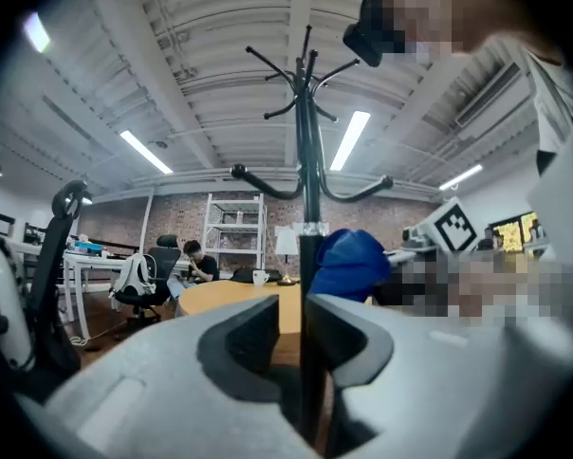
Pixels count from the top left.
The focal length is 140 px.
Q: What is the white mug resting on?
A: The yellowish-brown table.
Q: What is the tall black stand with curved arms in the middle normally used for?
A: It is normally used for hanging up coats, hats and bags.
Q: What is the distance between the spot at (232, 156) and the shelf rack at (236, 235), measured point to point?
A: ~5.2 ft.
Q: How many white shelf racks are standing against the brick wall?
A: Just one.
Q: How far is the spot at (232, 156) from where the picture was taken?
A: ~8.5 ft.
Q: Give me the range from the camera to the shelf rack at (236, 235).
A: ~8.6 ft.
